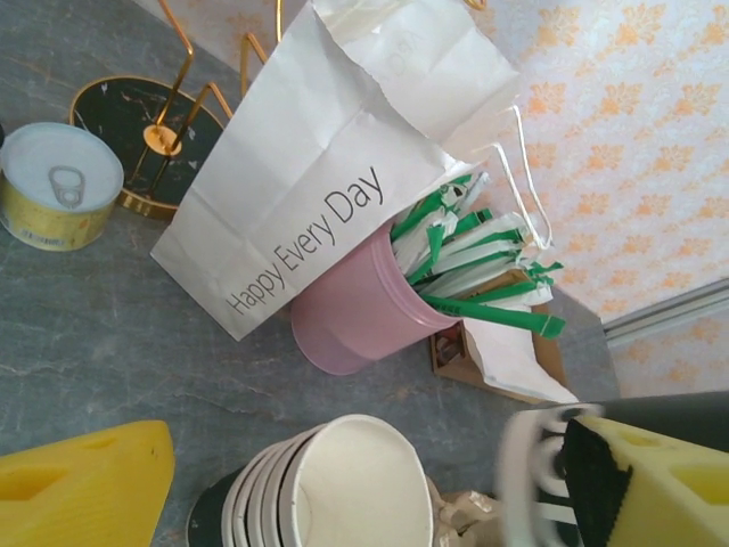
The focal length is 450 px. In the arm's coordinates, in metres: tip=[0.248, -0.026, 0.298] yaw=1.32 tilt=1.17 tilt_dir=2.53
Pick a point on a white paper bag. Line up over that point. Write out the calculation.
White paper bag: at (325, 153)
Going straight down, the gripper lands at: (78, 524)
Offset right in the image ≈ 0.034 m
Offset up in the image ≈ 0.180 m
Image right, in the arm's axes = (cos(yaw), sin(yaw)) = (cos(1.32), sin(1.32)) = (0.248, 0.969)
Image up, in the arm's axes = (-sin(yaw), cos(yaw)) = (-0.969, 0.248)
Move = offset right × image right + offset up × image up = 0.034 × (0.248, 0.969) + 0.180 × (-0.969, 0.248) = (-0.166, 0.078) m
Goal = tip + move = (0.248, -0.026) + (-0.166, 0.078) = (0.082, 0.052) m
Length of the move = √((-0.166)² + 0.078²) = 0.183 m
Lined up already (within 0.02 m)? 0.183 ≥ 0.02, so no
